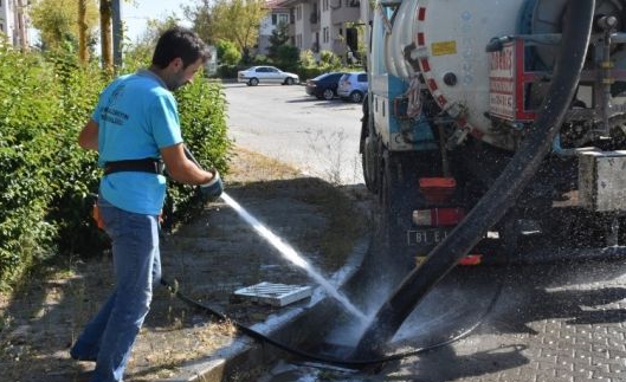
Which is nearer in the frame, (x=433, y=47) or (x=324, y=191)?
(x=433, y=47)

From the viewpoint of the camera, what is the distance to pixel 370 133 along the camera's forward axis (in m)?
9.34

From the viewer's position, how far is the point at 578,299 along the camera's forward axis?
239 inches

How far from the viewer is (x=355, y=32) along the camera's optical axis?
1058cm

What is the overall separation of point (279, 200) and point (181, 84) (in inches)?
234

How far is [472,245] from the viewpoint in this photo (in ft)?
15.8

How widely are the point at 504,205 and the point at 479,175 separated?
1399 millimetres

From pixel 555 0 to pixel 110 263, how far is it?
4.21 metres

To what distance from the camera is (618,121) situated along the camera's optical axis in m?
5.67

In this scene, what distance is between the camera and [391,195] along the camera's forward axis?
6911 mm

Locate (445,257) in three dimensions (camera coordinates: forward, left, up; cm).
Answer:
(479, -83, -41)

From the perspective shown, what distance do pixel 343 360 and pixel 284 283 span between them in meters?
1.34

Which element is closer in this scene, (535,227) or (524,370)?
(524,370)

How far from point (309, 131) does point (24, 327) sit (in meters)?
16.4

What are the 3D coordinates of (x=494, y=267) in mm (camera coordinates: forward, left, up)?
(6099, -1445, -614)

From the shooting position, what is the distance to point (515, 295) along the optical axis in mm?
6304

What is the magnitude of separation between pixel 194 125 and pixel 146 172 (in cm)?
505

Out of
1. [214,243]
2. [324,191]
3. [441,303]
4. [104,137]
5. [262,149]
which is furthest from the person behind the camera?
[262,149]

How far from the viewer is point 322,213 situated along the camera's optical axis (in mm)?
9204

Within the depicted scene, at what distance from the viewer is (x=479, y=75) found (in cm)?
586

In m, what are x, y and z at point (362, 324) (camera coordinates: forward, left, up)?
(5.69, -0.37, -0.99)

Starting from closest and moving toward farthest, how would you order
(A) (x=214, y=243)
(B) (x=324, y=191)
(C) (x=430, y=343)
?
(C) (x=430, y=343) → (A) (x=214, y=243) → (B) (x=324, y=191)
